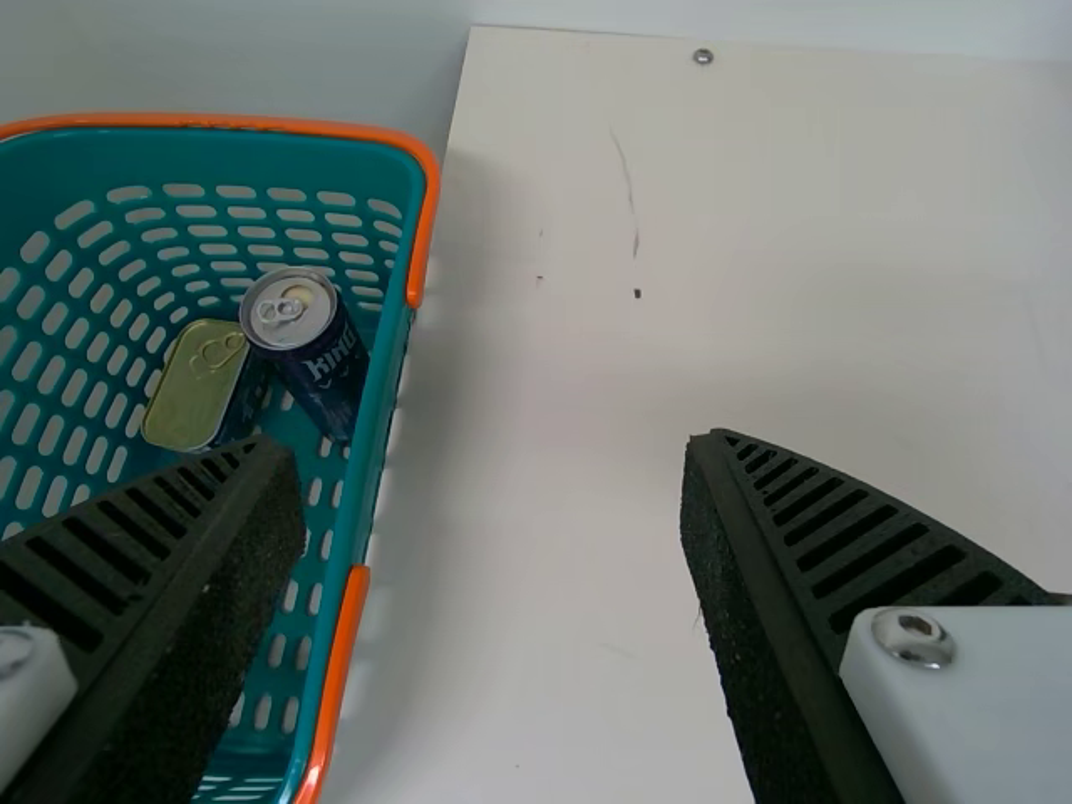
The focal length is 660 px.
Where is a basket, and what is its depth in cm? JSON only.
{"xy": [143, 218], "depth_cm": 44.0}
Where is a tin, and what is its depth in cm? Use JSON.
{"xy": [203, 409], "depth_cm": 44.3}
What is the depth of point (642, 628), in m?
0.308
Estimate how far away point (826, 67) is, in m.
0.460
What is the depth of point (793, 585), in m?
0.081
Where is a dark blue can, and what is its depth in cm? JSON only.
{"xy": [295, 322], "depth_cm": 36.1}
